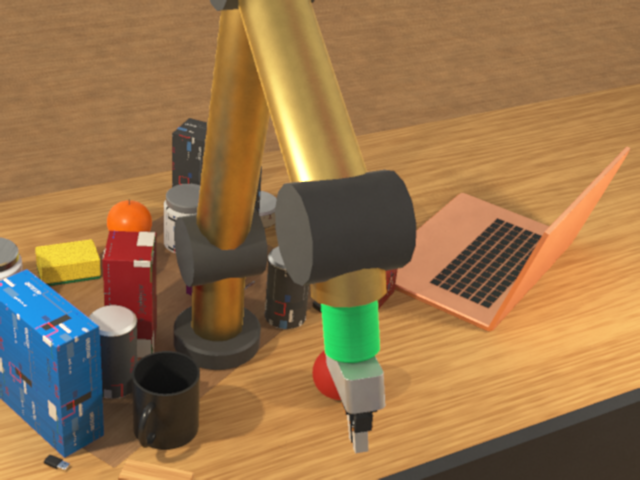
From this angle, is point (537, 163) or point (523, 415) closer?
point (523, 415)

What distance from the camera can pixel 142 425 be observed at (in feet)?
4.464

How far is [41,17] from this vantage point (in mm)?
4105

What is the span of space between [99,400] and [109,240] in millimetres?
241

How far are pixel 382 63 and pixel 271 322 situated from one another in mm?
2499

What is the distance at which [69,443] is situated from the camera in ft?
4.567

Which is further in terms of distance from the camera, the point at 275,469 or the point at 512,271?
the point at 512,271

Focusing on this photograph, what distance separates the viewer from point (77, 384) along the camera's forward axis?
4.435 feet

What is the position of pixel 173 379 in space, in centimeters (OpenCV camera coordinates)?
(-20.3, 19.4, 147.1)

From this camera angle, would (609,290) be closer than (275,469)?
No

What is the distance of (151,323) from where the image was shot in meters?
1.540

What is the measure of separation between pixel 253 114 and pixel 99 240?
0.621 m

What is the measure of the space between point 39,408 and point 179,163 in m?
0.608

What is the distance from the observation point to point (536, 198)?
6.768ft

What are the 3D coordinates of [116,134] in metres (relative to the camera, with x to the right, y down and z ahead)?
(-0.650, -0.337, 3.382)

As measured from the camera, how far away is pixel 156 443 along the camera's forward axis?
1.420m

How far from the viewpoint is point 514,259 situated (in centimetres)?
185.6
